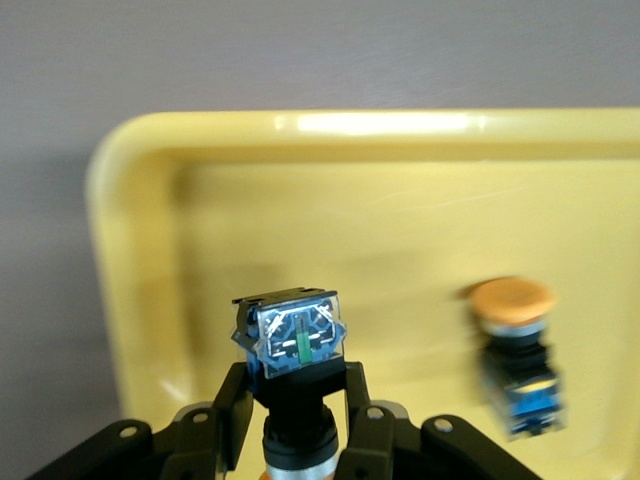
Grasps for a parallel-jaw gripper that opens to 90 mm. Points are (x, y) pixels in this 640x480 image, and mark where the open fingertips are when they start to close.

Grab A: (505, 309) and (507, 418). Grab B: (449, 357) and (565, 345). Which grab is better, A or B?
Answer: B

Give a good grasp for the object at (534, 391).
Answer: [[461, 360], [549, 337]]

